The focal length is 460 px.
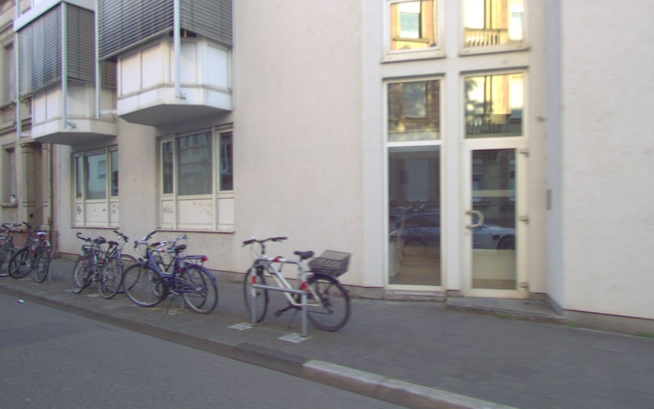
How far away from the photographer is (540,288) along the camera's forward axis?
635cm

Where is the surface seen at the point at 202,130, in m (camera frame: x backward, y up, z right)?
(-9.73, 1.52, -2.62)

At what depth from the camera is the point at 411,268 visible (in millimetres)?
9078

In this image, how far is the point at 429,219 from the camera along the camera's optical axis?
11.8m

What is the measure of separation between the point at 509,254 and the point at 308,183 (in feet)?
12.0

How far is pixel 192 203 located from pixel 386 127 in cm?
498

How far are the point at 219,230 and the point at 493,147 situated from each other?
553 cm

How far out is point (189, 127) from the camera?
991cm

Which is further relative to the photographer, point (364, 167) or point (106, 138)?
point (106, 138)

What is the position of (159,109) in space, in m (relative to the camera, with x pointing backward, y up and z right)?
(-8.96, 1.79, -3.24)

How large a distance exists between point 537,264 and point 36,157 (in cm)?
1606

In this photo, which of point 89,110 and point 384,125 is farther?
point 89,110

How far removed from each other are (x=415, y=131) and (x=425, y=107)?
7.95 feet

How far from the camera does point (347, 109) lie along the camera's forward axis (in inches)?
287

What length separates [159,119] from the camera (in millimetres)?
9879

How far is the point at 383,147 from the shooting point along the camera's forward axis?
7.06 meters

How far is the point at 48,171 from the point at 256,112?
929 centimetres

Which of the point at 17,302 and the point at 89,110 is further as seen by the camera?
the point at 89,110

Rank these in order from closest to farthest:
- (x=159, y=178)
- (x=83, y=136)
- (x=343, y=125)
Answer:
(x=343, y=125)
(x=159, y=178)
(x=83, y=136)

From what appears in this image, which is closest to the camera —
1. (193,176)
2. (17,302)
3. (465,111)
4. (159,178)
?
(465,111)

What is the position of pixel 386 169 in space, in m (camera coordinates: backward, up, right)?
(-7.06, 0.52, 0.94)

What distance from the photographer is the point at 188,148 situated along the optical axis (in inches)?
402

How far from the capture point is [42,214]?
14557 mm
